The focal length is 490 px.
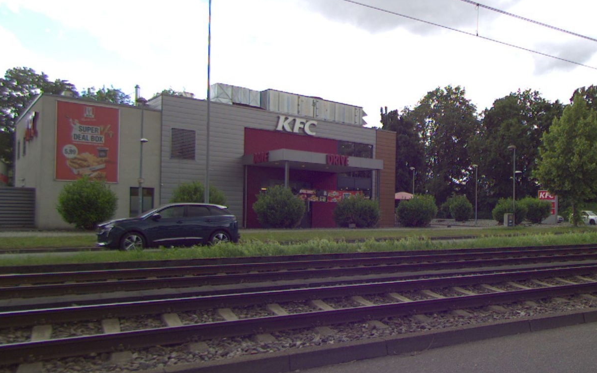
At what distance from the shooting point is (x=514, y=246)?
577 inches

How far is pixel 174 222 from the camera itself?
53.3 feet

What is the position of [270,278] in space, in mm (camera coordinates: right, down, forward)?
(-500, 1610, 8934)

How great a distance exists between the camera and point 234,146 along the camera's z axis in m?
33.1

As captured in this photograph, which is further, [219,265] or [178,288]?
[219,265]

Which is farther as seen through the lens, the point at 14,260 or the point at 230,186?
the point at 230,186

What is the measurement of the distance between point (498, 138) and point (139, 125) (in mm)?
51657

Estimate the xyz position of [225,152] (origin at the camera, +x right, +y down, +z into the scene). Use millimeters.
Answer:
(-4657, -2114, 32727)

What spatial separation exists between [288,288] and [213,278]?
6.91 feet

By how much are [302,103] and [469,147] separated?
3792 centimetres

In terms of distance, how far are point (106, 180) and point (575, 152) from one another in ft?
101

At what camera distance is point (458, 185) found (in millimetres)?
72547

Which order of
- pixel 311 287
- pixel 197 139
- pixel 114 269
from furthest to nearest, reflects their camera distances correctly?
pixel 197 139 → pixel 114 269 → pixel 311 287

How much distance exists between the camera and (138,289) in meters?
7.19

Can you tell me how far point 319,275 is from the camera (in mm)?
8366

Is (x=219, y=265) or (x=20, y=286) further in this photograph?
(x=219, y=265)

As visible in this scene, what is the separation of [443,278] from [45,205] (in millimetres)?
24771

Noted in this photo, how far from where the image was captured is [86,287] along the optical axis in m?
7.82

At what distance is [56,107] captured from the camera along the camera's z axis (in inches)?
1092

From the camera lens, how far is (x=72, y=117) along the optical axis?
2814 cm

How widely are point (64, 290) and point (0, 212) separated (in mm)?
23655

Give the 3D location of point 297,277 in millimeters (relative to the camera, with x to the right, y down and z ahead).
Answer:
(2, 1476, 8192)

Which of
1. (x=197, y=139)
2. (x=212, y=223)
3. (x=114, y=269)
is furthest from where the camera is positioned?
(x=197, y=139)
